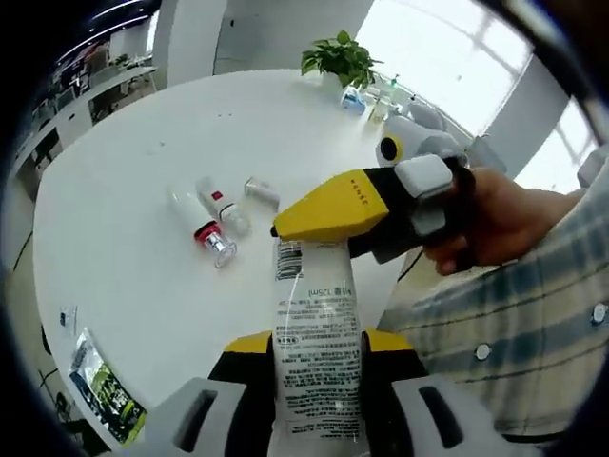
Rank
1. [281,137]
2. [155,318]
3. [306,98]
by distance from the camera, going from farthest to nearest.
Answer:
[306,98] > [281,137] > [155,318]

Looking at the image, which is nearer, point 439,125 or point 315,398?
point 315,398

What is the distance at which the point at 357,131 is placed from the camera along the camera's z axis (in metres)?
0.615

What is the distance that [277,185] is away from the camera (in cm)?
35.9

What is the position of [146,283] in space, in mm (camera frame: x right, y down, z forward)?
(-229, 58, 200)

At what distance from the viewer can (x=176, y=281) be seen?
0.219m

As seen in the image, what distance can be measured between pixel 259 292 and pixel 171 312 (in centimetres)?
12.3

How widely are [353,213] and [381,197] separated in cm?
1.6

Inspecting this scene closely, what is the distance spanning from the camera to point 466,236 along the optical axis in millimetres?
128

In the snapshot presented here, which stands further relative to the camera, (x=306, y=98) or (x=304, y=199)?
(x=306, y=98)

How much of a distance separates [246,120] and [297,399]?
600 mm

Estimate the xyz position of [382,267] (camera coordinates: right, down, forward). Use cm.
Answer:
(11.6, 4.4, 32.7)

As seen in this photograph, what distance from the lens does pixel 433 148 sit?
0.123 meters

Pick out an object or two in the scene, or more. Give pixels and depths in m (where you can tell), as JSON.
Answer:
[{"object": "plant", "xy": [339, 59]}, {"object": "white labelled bottle", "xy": [317, 333], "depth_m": 0.089}]

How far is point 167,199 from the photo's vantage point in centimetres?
27.5

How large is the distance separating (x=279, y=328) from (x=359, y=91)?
1230 mm

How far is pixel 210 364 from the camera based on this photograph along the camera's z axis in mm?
181

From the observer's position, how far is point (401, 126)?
14.3cm
